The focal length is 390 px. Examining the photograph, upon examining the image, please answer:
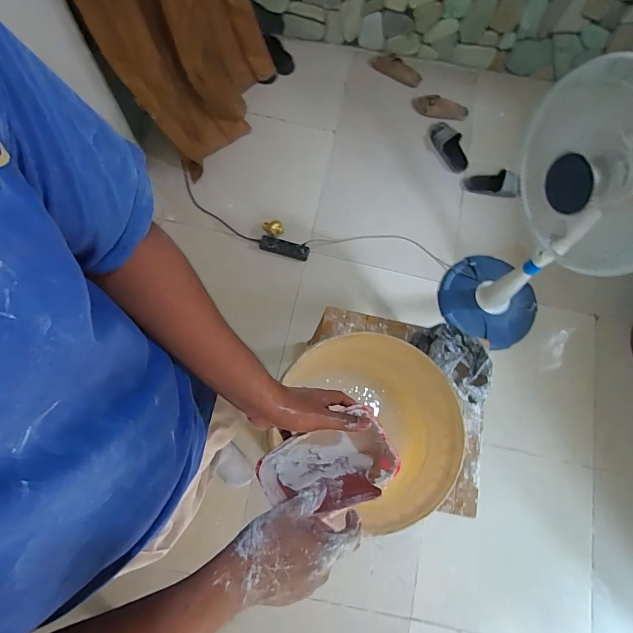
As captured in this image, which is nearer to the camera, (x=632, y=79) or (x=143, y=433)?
(x=143, y=433)

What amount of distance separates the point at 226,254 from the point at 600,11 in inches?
75.64

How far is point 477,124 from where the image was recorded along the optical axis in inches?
73.95

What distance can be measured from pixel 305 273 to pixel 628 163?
1.02 metres

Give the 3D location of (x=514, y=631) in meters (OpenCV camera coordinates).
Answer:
(0.630, 1.003, 1.157)

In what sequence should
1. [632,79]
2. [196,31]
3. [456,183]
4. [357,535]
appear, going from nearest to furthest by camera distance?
[357,535]
[632,79]
[196,31]
[456,183]

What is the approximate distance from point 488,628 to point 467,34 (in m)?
2.45

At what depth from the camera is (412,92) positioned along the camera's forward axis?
1.98m

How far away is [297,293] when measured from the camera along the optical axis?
1.53 meters

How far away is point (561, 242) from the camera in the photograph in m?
1.07

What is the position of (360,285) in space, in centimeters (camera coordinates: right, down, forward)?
(17.9, -11.9, 156.6)

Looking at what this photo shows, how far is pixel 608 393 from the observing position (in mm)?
1495

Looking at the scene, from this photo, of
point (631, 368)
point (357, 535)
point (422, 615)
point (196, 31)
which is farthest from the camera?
point (631, 368)

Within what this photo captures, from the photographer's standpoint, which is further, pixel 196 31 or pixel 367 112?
pixel 367 112

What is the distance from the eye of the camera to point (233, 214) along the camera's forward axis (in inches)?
72.59

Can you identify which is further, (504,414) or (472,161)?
(472,161)

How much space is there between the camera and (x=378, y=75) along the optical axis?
77.28 inches

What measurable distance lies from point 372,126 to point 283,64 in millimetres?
510

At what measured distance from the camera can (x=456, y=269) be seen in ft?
5.33

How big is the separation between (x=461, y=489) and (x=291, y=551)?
0.72 metres

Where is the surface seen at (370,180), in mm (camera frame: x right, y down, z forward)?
(251, -618, 1832)

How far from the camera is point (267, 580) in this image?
32.2 cm

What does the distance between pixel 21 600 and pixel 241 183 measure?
1.80 meters
